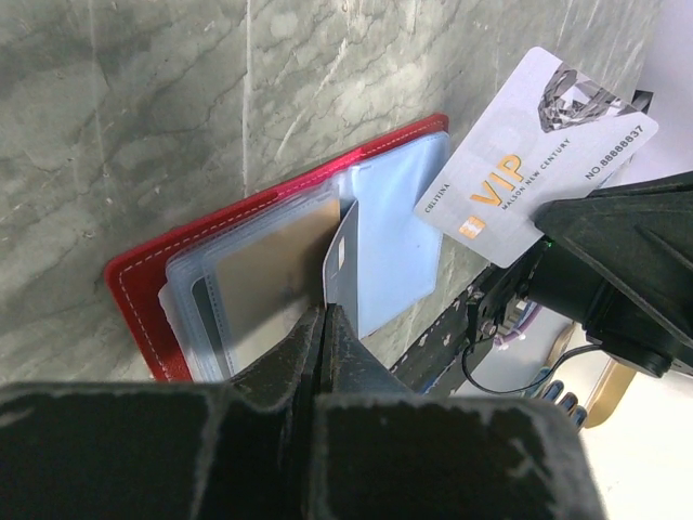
Which way in the image, up or down, should the robot move the silver-white credit card at [554, 132] to put it at the silver-grey VIP card at [340, 268]?
Down.
Is the gripper opening of 4 inches wide enough to fit around the silver-white credit card at [554, 132]? (Y/N)
Y.
To get to the silver-white credit card at [554, 132] in this view, which way must the silver-grey VIP card at [340, 268] slide, left or right?
Right.
From the silver-white credit card at [554, 132], in which camera directions and by how much does the red card holder at [135, 275] lie? Left/right, up/down, forward/back please.
5.4 inches left, then 2.1 inches down, then 1.6 inches back.
